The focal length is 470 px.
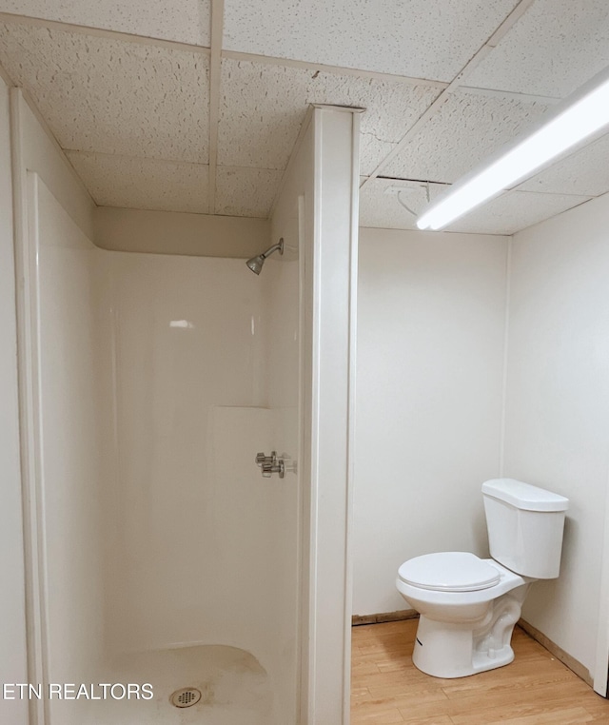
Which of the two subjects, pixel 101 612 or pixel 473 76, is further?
pixel 101 612

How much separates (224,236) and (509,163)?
4.99 feet

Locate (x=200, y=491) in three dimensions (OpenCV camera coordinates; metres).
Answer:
(-0.54, 0.67, 2.44)

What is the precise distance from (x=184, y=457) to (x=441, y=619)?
1.45 metres

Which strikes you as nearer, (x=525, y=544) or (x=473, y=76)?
(x=473, y=76)

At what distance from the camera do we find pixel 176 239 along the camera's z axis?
2426 millimetres

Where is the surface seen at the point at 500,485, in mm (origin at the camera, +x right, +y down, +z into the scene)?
(1029, 649, 2473)

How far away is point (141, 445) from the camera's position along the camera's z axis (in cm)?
238

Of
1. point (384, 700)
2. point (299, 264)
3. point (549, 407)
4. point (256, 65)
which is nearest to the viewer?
point (256, 65)

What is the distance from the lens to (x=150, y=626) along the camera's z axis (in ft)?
7.86

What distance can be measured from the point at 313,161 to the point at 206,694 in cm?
220

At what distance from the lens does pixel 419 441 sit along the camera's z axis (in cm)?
267

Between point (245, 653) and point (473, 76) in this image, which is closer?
point (473, 76)

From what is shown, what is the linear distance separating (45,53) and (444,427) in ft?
7.87

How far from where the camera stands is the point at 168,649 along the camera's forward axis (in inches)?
93.7

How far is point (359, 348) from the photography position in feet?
8.58

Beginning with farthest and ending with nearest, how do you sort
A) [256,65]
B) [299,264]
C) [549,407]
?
[549,407], [299,264], [256,65]

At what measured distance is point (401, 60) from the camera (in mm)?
1151

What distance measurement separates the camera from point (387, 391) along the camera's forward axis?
8.64ft

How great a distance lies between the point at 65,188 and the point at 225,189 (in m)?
0.64

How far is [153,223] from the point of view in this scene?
2396mm

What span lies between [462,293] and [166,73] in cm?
198

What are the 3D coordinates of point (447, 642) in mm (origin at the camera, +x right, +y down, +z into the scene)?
(669, 1309, 2193)
